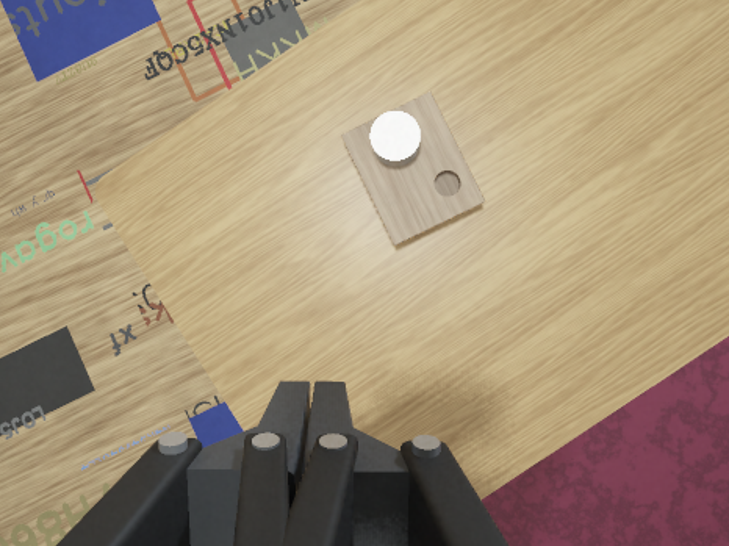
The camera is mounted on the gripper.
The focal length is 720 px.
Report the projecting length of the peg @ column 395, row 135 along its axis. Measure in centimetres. 3cm
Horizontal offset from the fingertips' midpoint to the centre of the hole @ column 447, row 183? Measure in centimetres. 10cm
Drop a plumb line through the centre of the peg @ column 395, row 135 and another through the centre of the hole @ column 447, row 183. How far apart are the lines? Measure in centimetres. 5cm
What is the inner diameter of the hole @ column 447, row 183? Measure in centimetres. 2cm
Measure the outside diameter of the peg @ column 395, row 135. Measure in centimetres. 3cm
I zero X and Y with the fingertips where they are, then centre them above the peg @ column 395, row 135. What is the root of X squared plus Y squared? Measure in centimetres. 12cm
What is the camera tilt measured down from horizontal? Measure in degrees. 87°
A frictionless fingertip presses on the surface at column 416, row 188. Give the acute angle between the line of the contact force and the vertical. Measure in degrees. 0°
